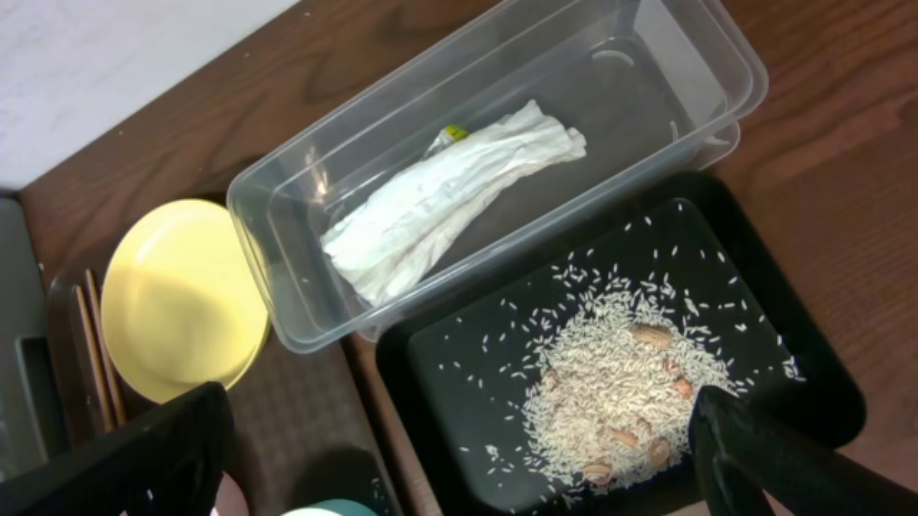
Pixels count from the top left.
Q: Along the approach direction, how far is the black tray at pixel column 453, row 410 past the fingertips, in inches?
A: 8.3
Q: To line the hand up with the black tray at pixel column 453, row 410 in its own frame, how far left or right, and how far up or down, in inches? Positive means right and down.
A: (-0.1, 7.5)
